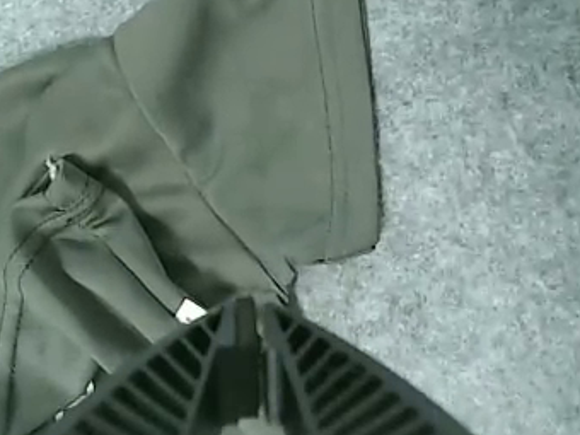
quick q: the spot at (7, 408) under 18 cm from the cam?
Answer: No
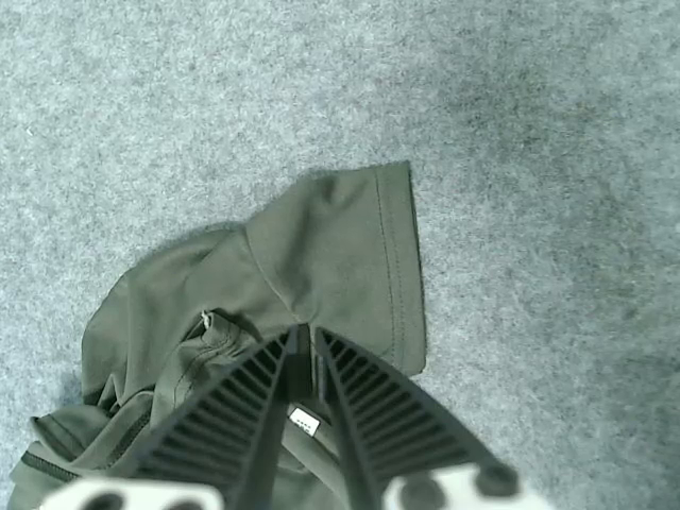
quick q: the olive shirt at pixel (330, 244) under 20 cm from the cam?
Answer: No
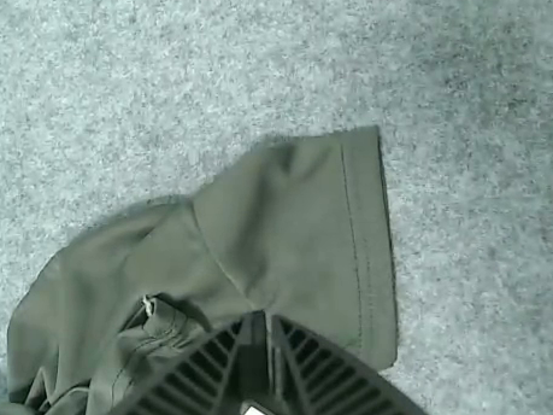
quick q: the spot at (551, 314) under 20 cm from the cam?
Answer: No
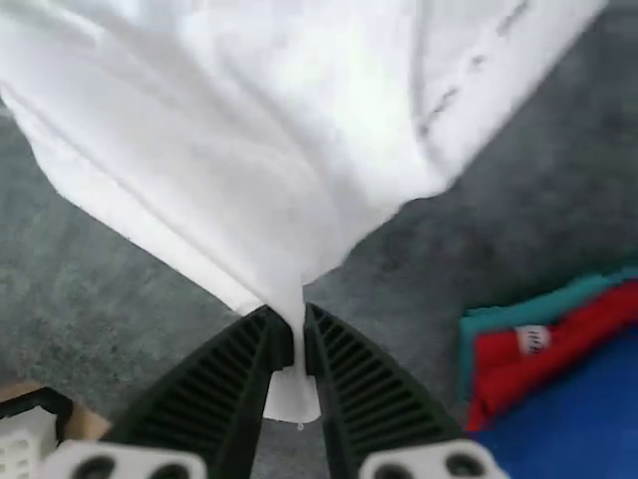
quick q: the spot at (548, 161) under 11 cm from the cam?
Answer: No
